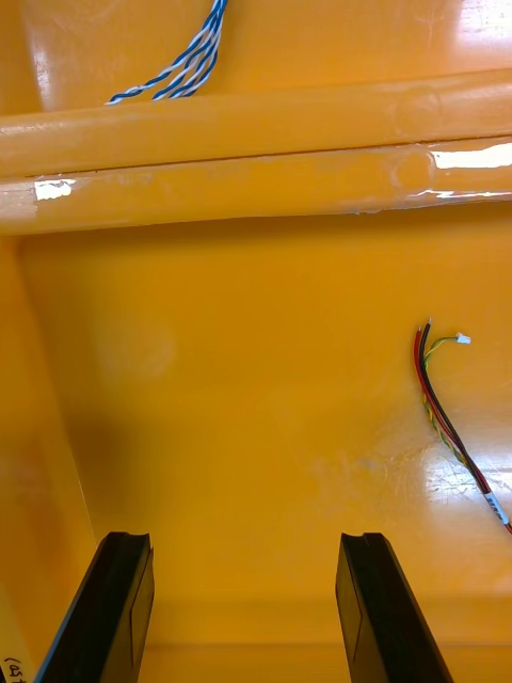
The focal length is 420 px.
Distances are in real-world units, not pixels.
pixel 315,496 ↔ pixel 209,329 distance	0.110 m
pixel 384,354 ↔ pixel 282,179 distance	0.111 m
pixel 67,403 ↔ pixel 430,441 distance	0.186 m
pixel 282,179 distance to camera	0.116 m
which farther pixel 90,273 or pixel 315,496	Pixel 315,496
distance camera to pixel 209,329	0.197 m
